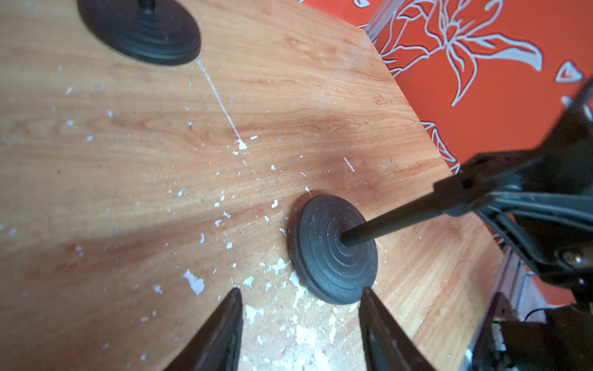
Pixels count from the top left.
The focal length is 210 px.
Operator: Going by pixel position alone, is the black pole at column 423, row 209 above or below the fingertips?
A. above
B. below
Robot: A
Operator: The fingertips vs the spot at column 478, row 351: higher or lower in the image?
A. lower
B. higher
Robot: B
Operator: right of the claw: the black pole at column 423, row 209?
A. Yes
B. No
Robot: A
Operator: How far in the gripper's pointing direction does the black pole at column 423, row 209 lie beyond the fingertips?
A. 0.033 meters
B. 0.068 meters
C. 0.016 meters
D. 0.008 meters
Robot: B
